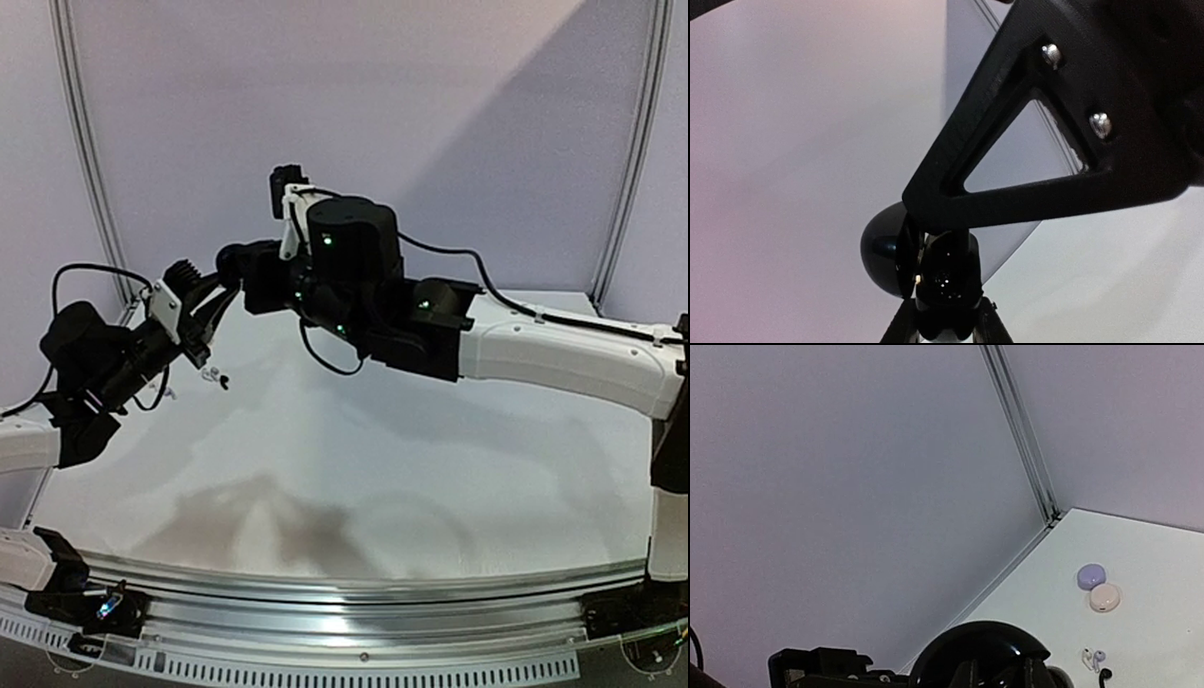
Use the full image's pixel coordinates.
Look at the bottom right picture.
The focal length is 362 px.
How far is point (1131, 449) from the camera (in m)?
0.60
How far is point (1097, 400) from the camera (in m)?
0.59
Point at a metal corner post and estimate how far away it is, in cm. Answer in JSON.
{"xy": [1005, 396], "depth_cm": 70.1}
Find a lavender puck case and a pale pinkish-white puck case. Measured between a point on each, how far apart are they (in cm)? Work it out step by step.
Lavender puck case: at (1091, 576), depth ≈ 58.2 cm
Pale pinkish-white puck case: at (1105, 598), depth ≈ 53.4 cm
Offset across the image ≈ 2.8 cm
Depth offset = 58.2 - 53.4 = 4.8 cm
Distance = √(offset across the image² + depth offset²) = √(2.8² + 4.8²) = 5.6 cm
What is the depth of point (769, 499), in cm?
43.7
